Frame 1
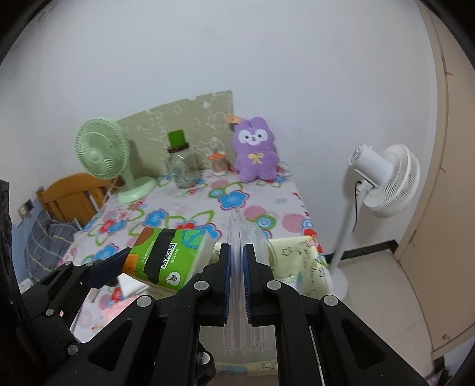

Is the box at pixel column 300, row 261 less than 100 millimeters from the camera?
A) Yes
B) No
B) No
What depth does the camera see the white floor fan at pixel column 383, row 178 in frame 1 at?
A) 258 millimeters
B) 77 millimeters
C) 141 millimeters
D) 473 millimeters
D) 473 millimeters
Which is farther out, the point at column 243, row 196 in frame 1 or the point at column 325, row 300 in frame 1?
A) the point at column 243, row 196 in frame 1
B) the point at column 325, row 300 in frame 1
A) the point at column 243, row 196 in frame 1
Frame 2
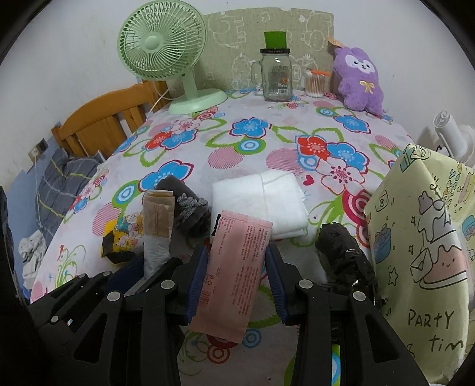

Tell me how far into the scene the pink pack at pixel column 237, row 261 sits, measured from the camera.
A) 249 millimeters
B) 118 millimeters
B) 118 millimeters
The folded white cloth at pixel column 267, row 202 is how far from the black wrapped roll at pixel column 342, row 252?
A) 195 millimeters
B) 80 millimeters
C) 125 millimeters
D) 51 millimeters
B) 80 millimeters
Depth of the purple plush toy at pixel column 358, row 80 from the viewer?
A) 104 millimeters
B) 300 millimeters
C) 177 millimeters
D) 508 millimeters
B) 300 millimeters
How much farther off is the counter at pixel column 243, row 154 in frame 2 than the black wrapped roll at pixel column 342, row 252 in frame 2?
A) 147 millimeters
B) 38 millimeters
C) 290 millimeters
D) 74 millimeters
A) 147 millimeters
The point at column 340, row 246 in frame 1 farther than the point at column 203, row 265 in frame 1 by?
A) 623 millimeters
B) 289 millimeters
A) 623 millimeters
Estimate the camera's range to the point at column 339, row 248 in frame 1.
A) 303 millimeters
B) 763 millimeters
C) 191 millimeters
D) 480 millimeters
B) 763 millimeters
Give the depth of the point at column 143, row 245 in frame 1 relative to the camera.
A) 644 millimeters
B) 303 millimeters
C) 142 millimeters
C) 142 millimeters
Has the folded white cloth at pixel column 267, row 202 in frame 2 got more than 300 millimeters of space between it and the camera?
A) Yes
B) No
B) No
